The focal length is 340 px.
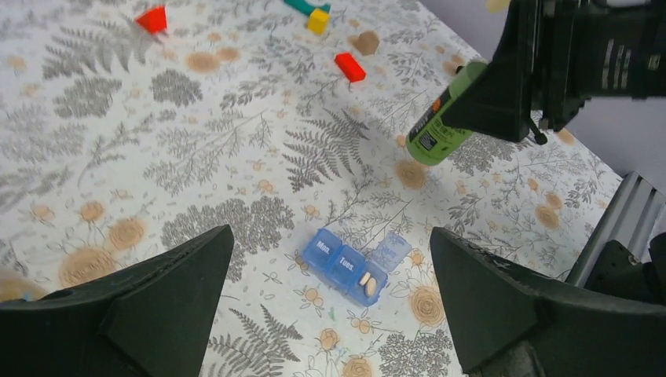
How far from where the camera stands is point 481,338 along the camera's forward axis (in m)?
0.099

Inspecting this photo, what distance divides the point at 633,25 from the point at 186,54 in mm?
458

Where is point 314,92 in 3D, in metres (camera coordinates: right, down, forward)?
(-0.029, -0.142, 0.481)

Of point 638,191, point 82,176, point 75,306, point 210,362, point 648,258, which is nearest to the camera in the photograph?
point 75,306

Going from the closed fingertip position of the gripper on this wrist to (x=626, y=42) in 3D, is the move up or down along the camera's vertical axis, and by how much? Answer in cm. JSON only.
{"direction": "up", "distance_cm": 11.0}

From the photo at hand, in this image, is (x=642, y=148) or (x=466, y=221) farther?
(x=642, y=148)

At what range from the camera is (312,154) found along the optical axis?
1.388ft

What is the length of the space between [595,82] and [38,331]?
11.58 inches

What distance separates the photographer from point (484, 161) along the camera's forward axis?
51.4 centimetres

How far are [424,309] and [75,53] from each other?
500 millimetres

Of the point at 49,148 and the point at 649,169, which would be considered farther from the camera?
the point at 649,169

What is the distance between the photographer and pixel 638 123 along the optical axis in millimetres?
588

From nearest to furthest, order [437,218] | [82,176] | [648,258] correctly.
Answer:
1. [82,176]
2. [437,218]
3. [648,258]

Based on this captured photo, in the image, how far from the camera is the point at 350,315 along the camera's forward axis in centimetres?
33.5

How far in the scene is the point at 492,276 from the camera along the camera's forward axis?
9.3 cm

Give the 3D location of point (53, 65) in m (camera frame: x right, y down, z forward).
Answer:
(-0.320, -0.144, 0.380)

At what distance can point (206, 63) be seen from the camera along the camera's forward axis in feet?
1.473

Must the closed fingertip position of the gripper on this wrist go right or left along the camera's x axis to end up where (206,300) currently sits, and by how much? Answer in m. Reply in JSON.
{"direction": "left", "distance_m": 0.044}

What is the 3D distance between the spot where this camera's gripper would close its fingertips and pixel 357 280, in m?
0.196

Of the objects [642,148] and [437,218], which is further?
[642,148]

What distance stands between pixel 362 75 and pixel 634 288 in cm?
44.4

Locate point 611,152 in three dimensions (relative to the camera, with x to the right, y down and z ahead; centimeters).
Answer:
(52.6, -7.5, 63.4)

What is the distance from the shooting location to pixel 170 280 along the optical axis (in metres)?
0.095

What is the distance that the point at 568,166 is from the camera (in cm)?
57.1

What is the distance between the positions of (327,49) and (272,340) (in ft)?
1.428

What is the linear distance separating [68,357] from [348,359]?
28.9 centimetres

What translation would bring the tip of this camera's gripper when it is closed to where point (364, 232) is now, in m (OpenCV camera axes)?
(0.036, 0.028, 0.238)
